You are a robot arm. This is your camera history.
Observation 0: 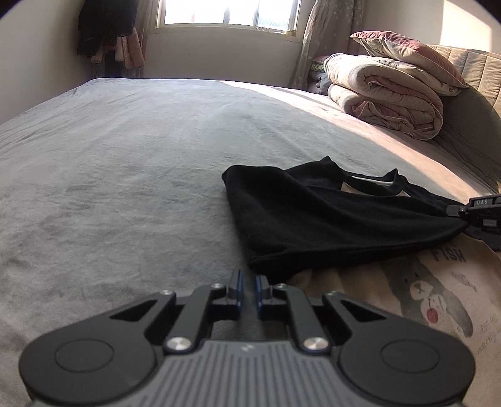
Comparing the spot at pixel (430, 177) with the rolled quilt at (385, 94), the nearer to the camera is the spot at pixel (430, 177).
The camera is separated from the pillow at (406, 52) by 62.9 cm.
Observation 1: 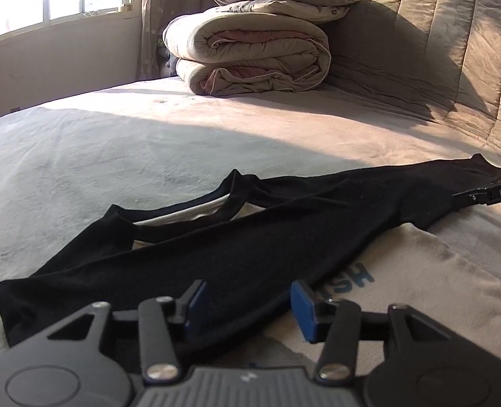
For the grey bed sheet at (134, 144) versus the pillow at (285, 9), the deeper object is the pillow.
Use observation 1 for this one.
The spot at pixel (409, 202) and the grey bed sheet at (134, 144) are 45.8 cm apart.
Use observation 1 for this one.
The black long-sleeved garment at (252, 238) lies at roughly 26.3 cm from the camera.
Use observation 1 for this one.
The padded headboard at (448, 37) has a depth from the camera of 63.9 cm.
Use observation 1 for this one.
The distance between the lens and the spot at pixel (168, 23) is 185.7 cm.
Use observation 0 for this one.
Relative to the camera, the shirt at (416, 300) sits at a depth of 15.8 cm.
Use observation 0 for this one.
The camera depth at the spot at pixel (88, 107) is 55.4 cm.
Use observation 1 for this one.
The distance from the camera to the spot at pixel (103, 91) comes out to 105.6 cm.
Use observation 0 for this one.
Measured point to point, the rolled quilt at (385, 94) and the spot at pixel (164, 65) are 206.3 cm apart.
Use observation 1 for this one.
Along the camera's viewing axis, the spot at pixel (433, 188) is 38.2 cm out.
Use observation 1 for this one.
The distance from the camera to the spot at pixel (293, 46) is 89.9 cm.
